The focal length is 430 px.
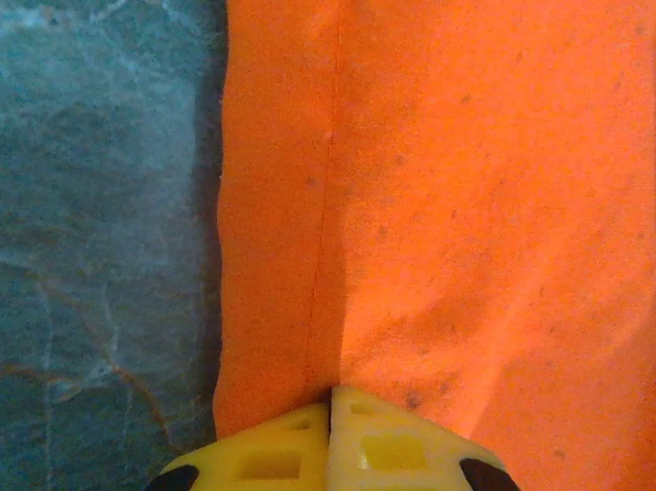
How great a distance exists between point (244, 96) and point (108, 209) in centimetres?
2.9

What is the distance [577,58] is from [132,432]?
14.4 centimetres

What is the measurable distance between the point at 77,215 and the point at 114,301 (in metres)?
0.015

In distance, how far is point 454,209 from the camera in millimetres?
106

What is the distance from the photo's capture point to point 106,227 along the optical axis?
0.067m

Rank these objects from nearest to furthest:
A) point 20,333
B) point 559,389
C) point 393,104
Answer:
1. point 20,333
2. point 393,104
3. point 559,389

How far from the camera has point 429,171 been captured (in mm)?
101

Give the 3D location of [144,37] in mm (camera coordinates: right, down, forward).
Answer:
(-28, -32, 66)

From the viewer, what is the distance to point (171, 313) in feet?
0.246

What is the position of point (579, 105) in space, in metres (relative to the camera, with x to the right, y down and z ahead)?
(0.074, -0.041, 0.128)

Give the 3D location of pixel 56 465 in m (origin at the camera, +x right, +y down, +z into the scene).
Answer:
(-0.044, 0.036, 0.069)

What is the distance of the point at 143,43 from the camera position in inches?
2.61

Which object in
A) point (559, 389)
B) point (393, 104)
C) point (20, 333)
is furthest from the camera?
point (559, 389)

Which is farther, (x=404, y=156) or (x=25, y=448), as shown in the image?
(x=404, y=156)

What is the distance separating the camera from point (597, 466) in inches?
6.38

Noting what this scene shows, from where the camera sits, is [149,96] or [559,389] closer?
[149,96]

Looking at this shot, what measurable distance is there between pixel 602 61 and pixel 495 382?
0.100 meters

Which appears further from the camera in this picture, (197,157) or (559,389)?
(559,389)

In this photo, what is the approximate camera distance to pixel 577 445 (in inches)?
6.02

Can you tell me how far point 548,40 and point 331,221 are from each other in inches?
3.19

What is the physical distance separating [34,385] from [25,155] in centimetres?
3.5

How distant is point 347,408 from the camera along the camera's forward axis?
81 millimetres

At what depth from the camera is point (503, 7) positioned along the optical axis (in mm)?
105
